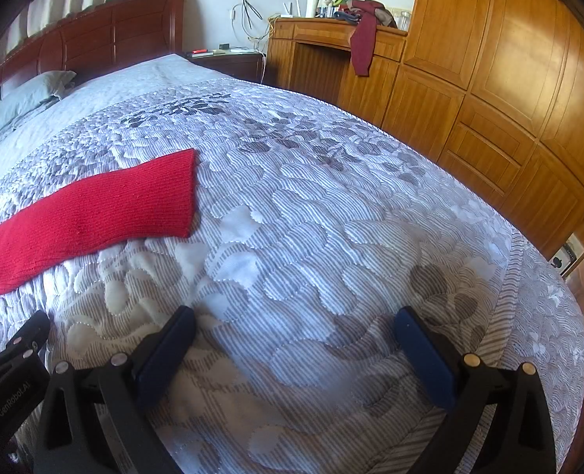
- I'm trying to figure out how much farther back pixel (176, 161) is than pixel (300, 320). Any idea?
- 0.070m
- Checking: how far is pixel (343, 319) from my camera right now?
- 0.106m
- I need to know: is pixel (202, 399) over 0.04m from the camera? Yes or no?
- yes
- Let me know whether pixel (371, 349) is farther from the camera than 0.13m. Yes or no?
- no
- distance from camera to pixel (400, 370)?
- 0.091m
